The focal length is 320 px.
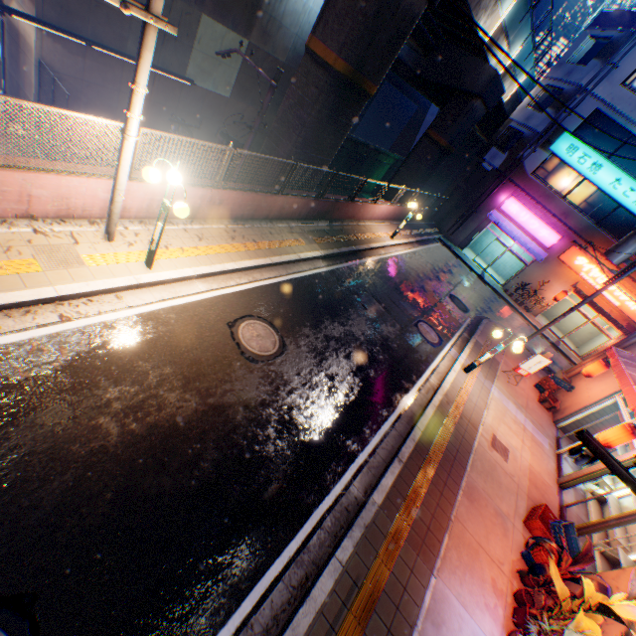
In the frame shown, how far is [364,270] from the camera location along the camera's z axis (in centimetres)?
1370

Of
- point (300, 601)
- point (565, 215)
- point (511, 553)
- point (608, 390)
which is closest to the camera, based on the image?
point (300, 601)

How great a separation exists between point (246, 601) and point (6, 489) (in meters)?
3.36

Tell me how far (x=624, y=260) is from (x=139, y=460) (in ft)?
62.2

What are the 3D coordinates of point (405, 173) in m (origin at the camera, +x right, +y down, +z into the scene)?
(6.33, -10.40, 22.88)

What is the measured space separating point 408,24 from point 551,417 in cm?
1618

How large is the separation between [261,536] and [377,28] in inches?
554

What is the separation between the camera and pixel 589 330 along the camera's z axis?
25.3 meters

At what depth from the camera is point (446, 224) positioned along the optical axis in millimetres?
26328

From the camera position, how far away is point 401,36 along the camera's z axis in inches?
442

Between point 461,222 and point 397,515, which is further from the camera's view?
point 461,222

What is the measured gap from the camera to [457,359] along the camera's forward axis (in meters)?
12.4

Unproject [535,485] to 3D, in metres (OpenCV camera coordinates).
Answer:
(6.54, 5.04, 9.58)

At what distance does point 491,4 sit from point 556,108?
33.1 feet

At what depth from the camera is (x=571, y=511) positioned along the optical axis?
383 inches

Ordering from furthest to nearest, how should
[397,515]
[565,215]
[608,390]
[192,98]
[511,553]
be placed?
[565,215], [192,98], [608,390], [511,553], [397,515]

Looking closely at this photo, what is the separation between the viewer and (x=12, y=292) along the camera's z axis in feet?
16.8

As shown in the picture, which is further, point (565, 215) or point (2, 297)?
point (565, 215)

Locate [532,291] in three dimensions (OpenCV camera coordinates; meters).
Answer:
(16.13, -1.98, 23.95)

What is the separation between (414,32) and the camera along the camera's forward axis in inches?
690

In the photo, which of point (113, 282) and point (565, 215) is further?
point (565, 215)

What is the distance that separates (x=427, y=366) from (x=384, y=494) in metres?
5.76

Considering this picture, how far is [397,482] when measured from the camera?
22.4 feet
